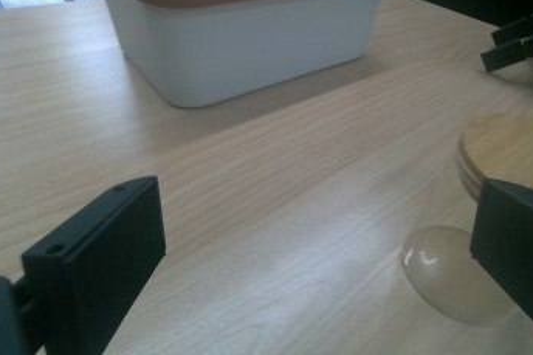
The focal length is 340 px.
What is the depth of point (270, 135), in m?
0.268
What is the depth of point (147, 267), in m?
0.084
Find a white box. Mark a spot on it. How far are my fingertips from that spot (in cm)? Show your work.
Where the fingertips would meet: at (316, 191), depth ≈ 11.4 cm
White box: at (220, 39), depth ≈ 25.4 cm
Forward = object depth − fingertip depth = 25.4 − 11.4 = 14.0 cm
Right of the fingertips ≈ -6.1 cm
Down from the fingertips ≈ -10.6 cm
Straight-line distance = √(forward² + right² + down²) = √(14.0² + (-6.1)² + (-10.6)²) = 18.6 cm
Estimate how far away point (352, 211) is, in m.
0.218
